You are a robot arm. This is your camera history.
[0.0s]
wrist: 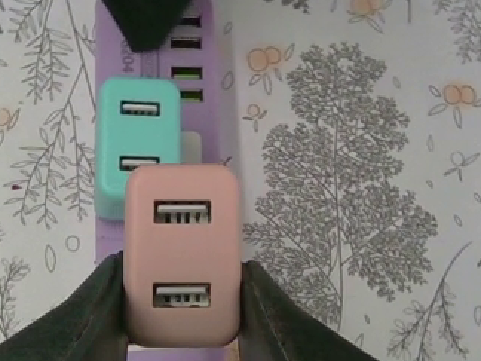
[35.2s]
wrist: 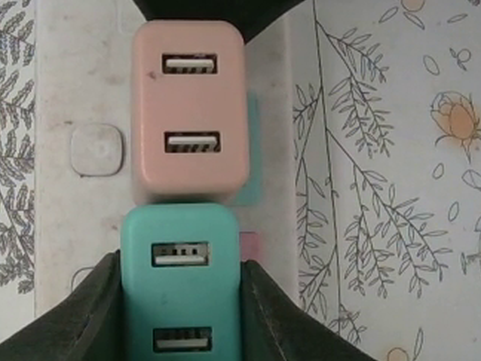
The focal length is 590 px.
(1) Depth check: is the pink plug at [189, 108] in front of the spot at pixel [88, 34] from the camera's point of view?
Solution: Yes.
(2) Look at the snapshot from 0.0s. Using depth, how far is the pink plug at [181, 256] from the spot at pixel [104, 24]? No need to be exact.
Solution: A string stretched from the pink plug at [181, 256] to the spot at pixel [104, 24] would measure 14 centimetres.
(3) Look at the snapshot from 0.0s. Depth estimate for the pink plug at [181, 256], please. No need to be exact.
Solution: The pink plug at [181, 256] has a depth from the camera of 12 centimetres.
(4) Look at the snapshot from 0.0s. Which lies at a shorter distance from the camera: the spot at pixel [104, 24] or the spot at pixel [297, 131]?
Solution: Measured from the camera, the closer of the spot at pixel [104, 24] and the spot at pixel [297, 131] is the spot at pixel [104, 24].
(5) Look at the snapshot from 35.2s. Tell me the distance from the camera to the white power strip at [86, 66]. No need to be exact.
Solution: From the lens, the white power strip at [86, 66] is about 17 centimetres away.
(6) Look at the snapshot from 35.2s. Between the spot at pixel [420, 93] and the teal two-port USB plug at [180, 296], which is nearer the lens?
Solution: When the teal two-port USB plug at [180, 296] and the spot at pixel [420, 93] are compared by distance to the camera, the closer is the teal two-port USB plug at [180, 296].
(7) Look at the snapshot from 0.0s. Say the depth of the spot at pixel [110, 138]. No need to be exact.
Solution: The spot at pixel [110, 138] is at a depth of 18 centimetres.
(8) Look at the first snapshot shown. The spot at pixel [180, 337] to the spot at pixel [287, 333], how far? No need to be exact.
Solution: The distance from the spot at pixel [180, 337] to the spot at pixel [287, 333] is 2 centimetres.
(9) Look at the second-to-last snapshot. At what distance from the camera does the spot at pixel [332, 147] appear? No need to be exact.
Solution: From where the picture was taken, the spot at pixel [332, 147] is about 27 centimetres away.
